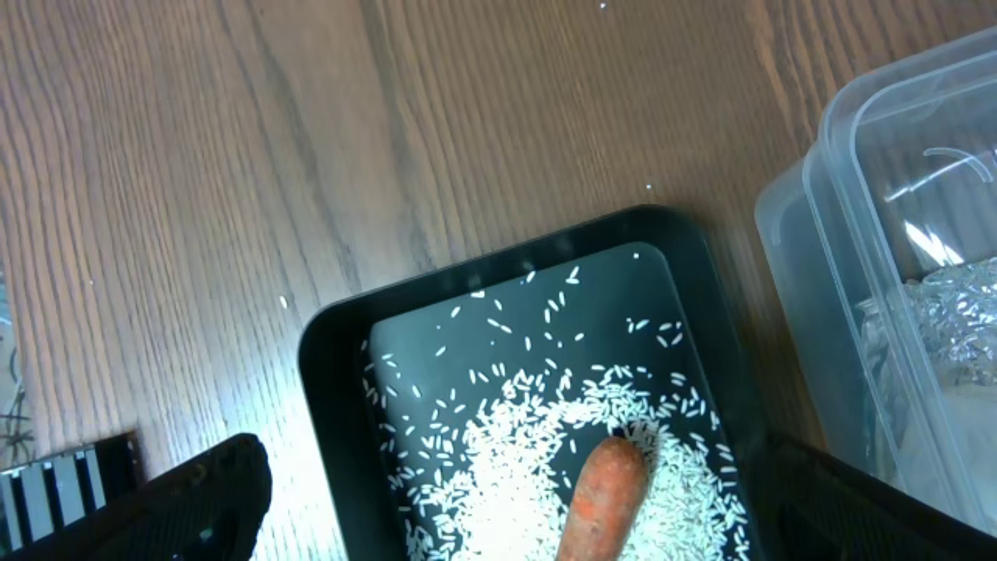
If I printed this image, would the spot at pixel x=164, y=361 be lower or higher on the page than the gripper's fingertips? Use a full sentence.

In the image, the spot at pixel x=164, y=361 appears higher than the gripper's fingertips.

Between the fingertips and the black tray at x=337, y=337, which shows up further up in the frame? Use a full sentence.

The black tray at x=337, y=337 is further up in the frame.

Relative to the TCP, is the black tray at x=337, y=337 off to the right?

No

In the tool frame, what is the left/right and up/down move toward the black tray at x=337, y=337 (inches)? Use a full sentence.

The alignment correction needed for the black tray at x=337, y=337 in the gripper frame is 3.2in to the left and 2.5in down.

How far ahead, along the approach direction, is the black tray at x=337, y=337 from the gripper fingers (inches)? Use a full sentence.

The approach depth from the fingertips to the black tray at x=337, y=337 is about 5.6in.

